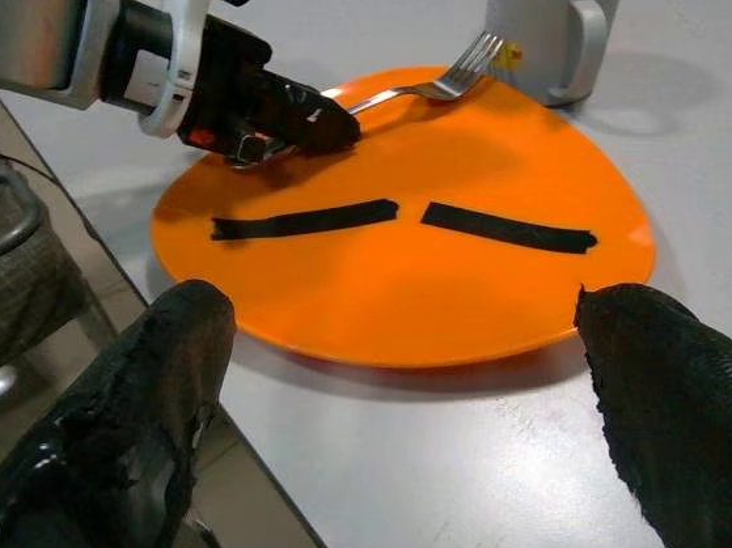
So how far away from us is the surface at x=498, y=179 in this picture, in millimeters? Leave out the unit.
282
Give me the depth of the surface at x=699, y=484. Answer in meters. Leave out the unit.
0.066
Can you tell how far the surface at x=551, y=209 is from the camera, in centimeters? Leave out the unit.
26.1
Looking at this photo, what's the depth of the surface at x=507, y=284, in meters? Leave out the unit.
0.231
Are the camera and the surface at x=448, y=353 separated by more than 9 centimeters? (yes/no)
Yes
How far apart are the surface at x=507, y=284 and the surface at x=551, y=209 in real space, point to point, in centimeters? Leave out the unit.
5.6
